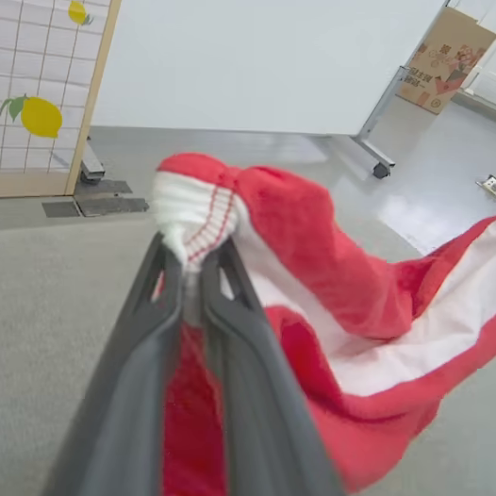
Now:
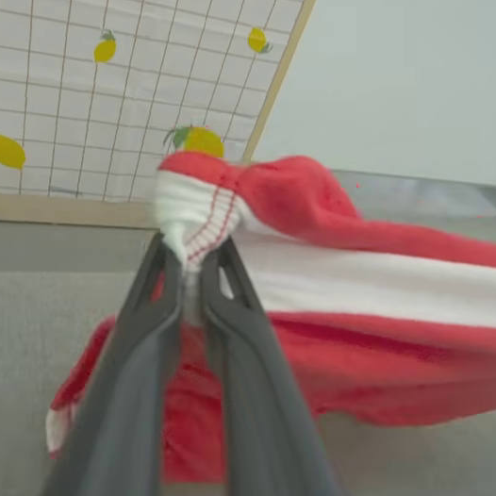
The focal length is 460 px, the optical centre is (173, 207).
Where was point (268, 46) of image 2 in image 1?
[89, 18]
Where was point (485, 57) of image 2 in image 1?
[296, 23]
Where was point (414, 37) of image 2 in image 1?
[232, 5]
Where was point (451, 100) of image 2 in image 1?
[272, 61]
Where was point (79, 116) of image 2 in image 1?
out of view
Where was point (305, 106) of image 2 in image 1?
[142, 71]
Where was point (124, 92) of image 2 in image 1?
out of view
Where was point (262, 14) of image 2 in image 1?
out of view
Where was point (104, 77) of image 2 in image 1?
out of view
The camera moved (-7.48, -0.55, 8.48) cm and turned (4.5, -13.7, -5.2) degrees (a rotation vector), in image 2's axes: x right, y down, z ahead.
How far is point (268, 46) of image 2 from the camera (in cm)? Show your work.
Match in image 1: (89, 18)
Lens distortion: small
Without the rotation = (89, 18) rotated by (-4.5, 13.7, 5.2) degrees = (216, 59)
Parallax in x = 216 − 268 = -52 px
Pixels from centre = 216 − 173 = 43 px
Depth = (focal length × move right − pixels from centre × move ahead) ÷ parallax = (460 × (-7.48) − 43 × 8.48) ÷ (-52) = (-3440.8 − 364.64) ÷ (-52) = -3805.44 ÷ (-52) = 73.2 cm
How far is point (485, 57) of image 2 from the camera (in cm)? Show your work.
Match in image 1: (296, 23)
Lens distortion: too large to triangulate
Depth ≈ 104.2 cm
